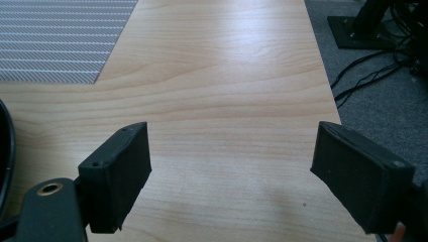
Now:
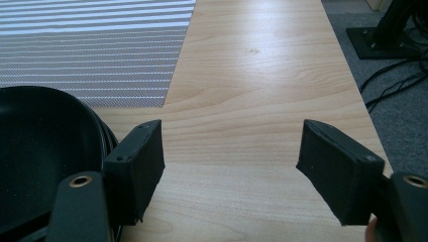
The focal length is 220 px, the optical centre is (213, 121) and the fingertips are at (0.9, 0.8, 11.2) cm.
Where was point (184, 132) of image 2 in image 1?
[115, 114]
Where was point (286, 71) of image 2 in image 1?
[246, 46]
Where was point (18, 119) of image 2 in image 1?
out of view
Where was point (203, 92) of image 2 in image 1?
[146, 67]
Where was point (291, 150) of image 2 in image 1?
[241, 139]
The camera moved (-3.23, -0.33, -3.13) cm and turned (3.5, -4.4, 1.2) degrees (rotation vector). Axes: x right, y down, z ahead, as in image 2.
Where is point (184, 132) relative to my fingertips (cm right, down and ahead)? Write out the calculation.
Match in image 1: (115, 114)
Lens distortion: small
Without the rotation = (115, 114) rotated by (-3.5, 4.4, -1.2) degrees = (135, 129)
Parallax in x = 135 - 184 = -49 px
Pixels from centre = 135 - 213 = -78 px
Depth = (focal length × move right - pixels from centre × move ahead) / parallax = (220 × (-3.23) - (-78) × (-3.13)) / (-49) = (-710.6 - 244.14) / (-49) = -954.74 / (-49) = 19.5 cm
Right of the camera = (x - centre x) × depth / focal length = (184 - 213) × 19.5 / 220 = -2.6 cm
Down from the camera = (y - centre y) × depth / focal length = (132 - 121) × 19.5 / 220 = 1.0 cm
From the fingertips = (right, down, depth) - fingertips = (-2.6, 1.0, 19.5) - (0.9, 0.8, 11.2) = (-3.5, 0.2, 8.3) cm
Between the fingers? no
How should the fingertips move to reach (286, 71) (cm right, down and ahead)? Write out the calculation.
Match in image 1: (246, 46)
Lens distortion: small
Without the rotation = (246, 46) rotated by (-3.5, 4.4, -1.2) degrees = (261, 59)
Parallax in x = 261 - 286 = -25 px
Pixels from centre = 261 - 213 = 48 px
Depth = (focal length × move right - pixels from centre × move ahead) / parallax = (220 × (-3.23) - 48 × (-3.13)) / (-25) = (-710.6 - (-150.24)) / (-25) = -560.36 / (-25) = 22.4 cm
Right of the camera = (x - centre x) × depth / focal length = (286 - 213) × 22.4 / 220 = 7.4 cm
Down from the camera = (y - centre y) × depth / focal length = (71 - 121) × 22.4 / 220 = -5.1 cm
From the fingertips = (right, down, depth) - fingertips = (7.4, -5.1, 22.4) - (0.9, 0.8, 11.2) = (6.5, -5.9, 11.2) cm
Between the fingers? no
